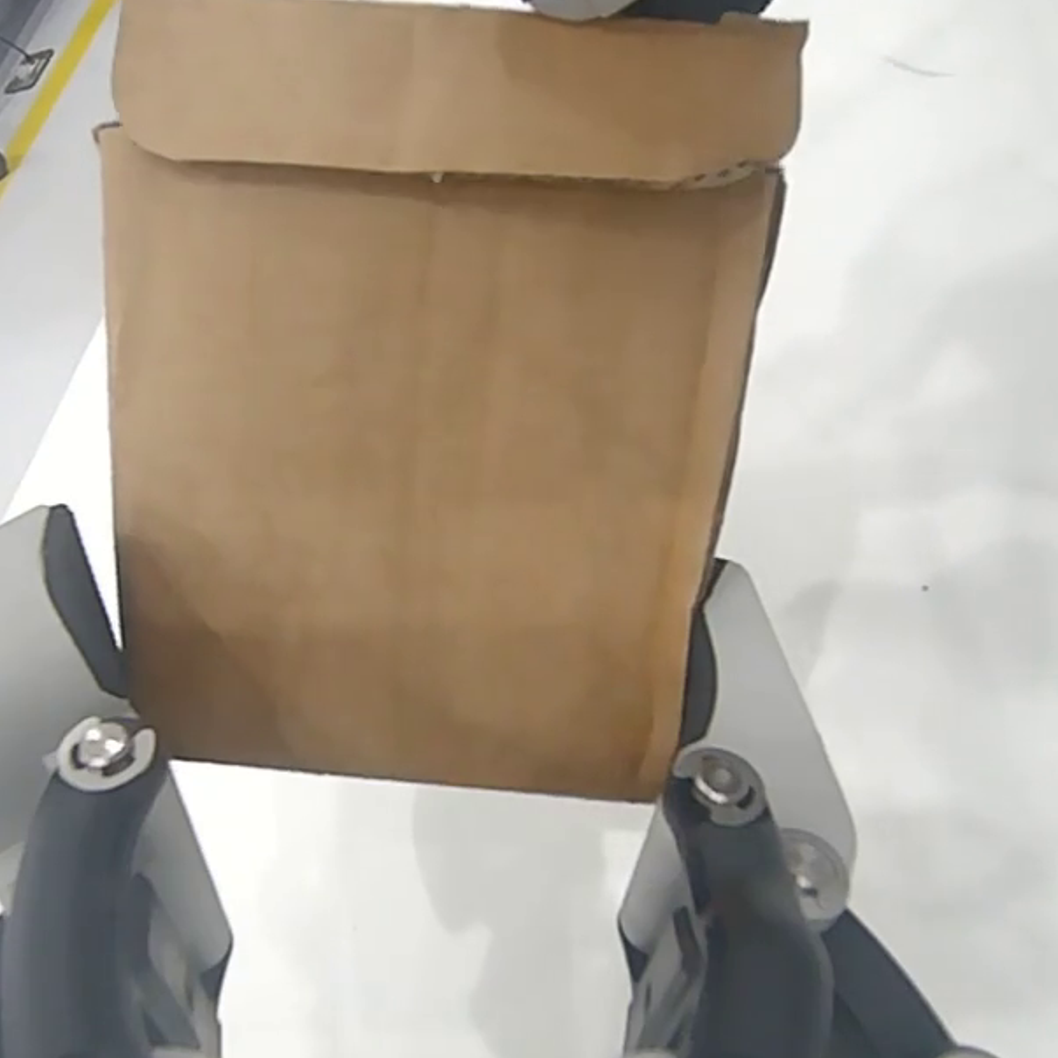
Question: Tell me if the cardboard at 436,281 is wider than 4 centimeters. Write 1 for yes and 0 for no.
Answer: 1

